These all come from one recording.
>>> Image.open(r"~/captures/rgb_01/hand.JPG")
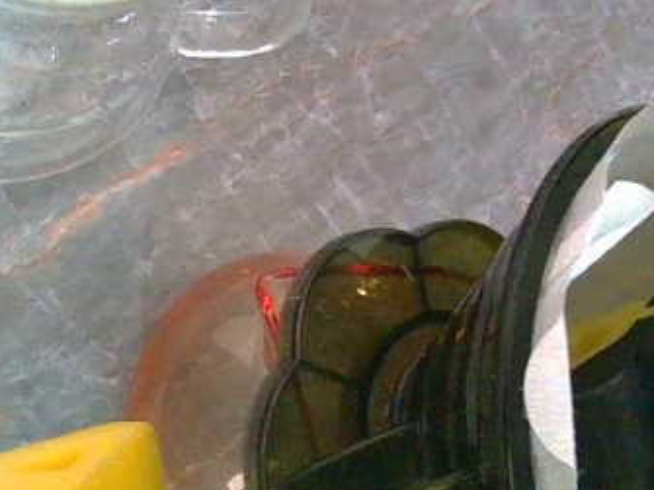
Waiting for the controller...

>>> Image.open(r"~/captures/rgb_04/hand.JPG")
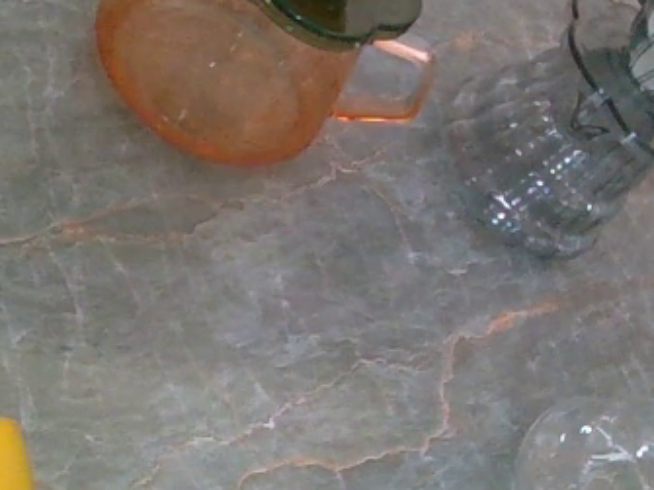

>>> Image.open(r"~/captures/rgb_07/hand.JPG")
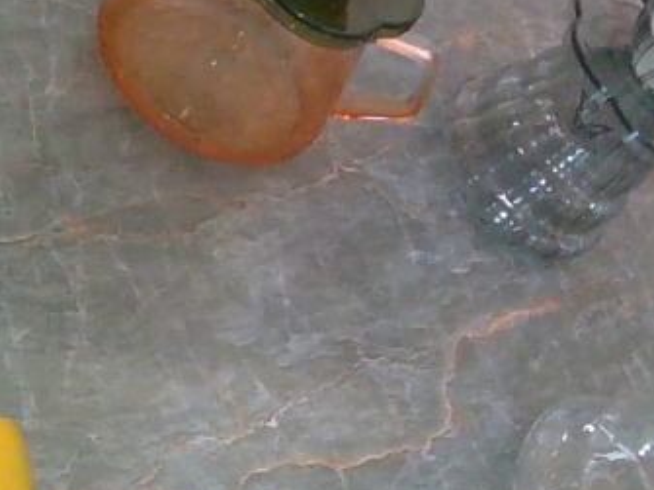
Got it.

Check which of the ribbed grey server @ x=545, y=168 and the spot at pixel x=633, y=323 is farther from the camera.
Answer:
The spot at pixel x=633, y=323.
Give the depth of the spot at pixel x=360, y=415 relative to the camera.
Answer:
30.2 cm.
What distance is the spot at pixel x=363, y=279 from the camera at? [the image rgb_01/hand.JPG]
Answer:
17.1 cm.
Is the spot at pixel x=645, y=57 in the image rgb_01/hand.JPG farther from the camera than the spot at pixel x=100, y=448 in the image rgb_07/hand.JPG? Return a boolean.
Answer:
True
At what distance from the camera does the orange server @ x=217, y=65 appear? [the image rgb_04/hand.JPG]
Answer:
32.8 cm.
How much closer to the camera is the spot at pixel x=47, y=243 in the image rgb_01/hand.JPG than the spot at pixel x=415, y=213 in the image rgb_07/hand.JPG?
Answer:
13.2 cm.
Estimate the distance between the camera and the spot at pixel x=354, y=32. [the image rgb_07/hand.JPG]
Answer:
24.8 cm.
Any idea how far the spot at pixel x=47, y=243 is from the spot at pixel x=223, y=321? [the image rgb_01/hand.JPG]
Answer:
5.8 cm.
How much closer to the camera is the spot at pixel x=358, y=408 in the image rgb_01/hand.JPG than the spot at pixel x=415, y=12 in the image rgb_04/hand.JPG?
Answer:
10.9 cm.
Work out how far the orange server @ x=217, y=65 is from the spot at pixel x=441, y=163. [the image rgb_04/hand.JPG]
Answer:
12.8 cm.
